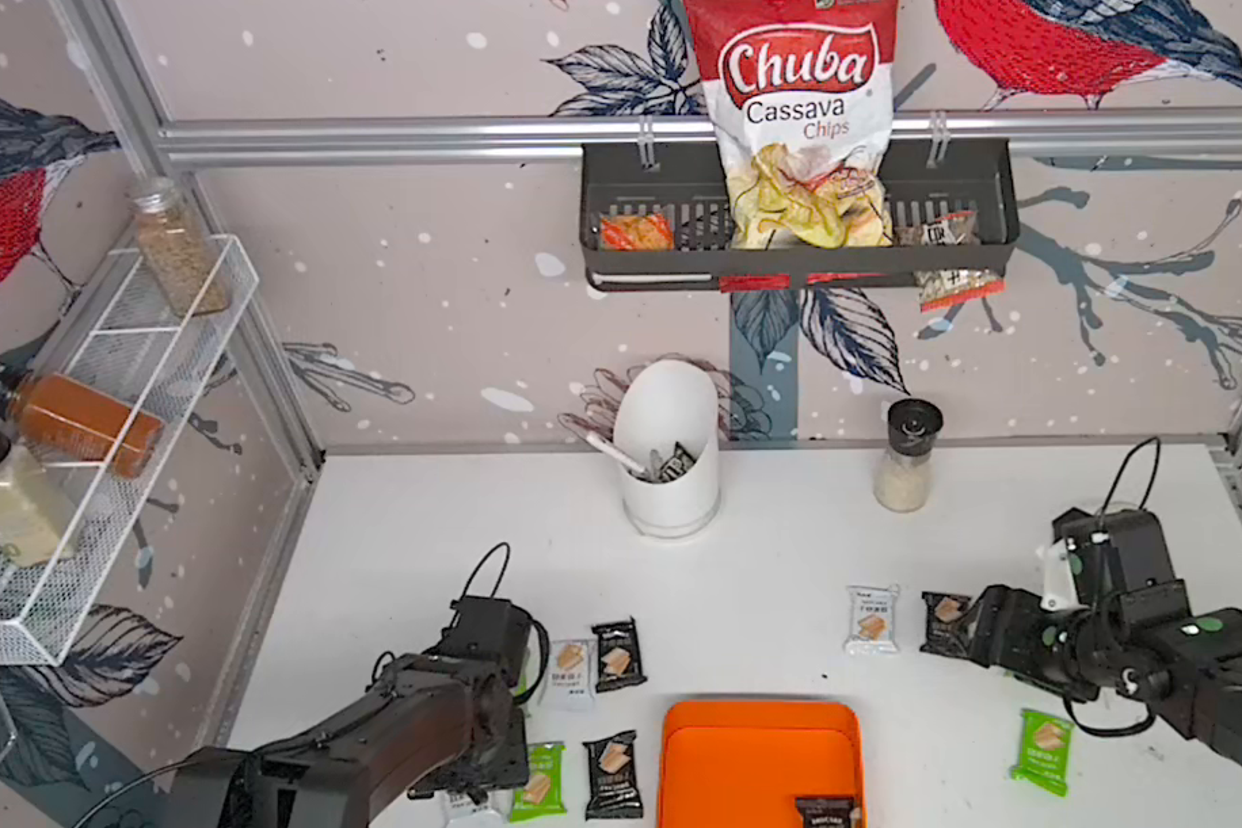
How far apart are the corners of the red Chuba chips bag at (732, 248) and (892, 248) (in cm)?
14.6
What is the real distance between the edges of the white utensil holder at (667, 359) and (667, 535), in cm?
19.6
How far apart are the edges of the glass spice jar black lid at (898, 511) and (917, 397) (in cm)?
13.5
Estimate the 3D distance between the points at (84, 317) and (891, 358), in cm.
83.6
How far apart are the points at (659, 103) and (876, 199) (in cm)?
24.5
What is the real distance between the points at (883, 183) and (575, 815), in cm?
64.5
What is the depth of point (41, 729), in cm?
82.1
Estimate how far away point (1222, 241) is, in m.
1.089
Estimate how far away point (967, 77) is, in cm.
94.4
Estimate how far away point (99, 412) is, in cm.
74.5
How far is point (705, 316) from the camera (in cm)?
114.9
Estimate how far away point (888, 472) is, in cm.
113.6
